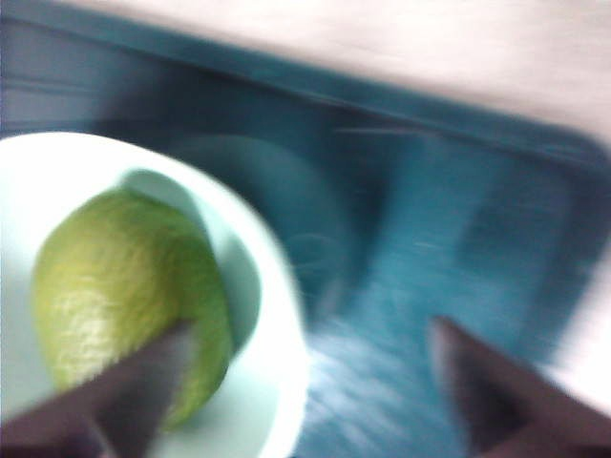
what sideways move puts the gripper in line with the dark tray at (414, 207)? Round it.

It's 3cm right.

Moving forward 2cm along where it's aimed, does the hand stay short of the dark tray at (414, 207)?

Yes.

